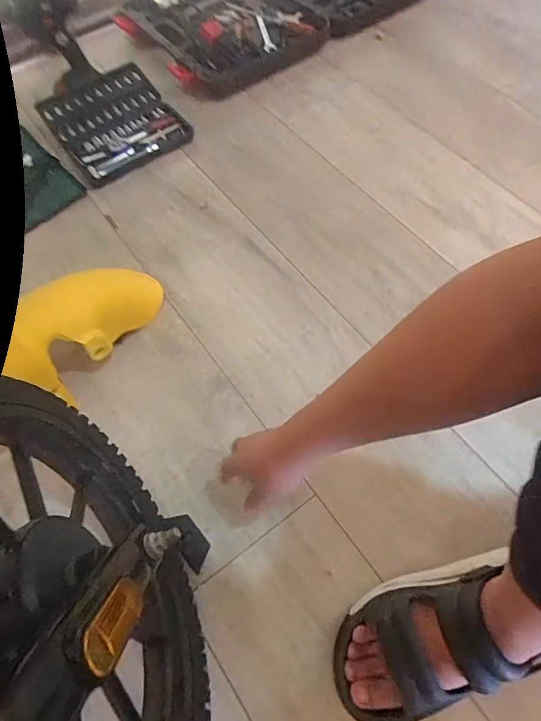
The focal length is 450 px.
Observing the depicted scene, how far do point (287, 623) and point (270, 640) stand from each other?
25 mm

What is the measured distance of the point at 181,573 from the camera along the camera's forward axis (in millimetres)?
505

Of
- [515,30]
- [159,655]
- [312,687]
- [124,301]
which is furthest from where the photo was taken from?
[515,30]

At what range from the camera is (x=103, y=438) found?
50.2cm

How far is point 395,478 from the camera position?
23.14 inches

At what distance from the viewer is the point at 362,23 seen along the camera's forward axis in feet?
3.43

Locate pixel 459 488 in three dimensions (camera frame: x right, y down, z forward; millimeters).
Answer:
(240, 162, 575)

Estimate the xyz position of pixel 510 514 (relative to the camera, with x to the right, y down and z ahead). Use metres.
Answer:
(0.289, 0.186, 0.547)

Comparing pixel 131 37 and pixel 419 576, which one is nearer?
pixel 419 576

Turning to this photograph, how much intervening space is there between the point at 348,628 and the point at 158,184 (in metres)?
0.76

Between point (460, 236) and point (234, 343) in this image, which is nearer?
point (234, 343)

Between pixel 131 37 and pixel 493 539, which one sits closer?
pixel 493 539

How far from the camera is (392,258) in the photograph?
29.77 inches

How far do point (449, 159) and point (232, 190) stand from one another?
41.1 cm

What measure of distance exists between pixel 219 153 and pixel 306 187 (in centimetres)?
19.0

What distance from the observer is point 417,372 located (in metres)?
0.29

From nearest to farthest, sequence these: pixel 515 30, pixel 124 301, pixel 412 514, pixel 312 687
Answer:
1. pixel 312 687
2. pixel 412 514
3. pixel 124 301
4. pixel 515 30

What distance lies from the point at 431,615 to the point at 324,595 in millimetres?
120

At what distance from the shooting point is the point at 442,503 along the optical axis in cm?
56.8

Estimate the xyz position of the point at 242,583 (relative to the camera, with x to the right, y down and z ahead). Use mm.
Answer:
(-33, 262, 532)

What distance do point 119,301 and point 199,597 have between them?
16.31 inches

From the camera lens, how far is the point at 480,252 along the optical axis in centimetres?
75.4

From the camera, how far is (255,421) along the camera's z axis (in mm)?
618
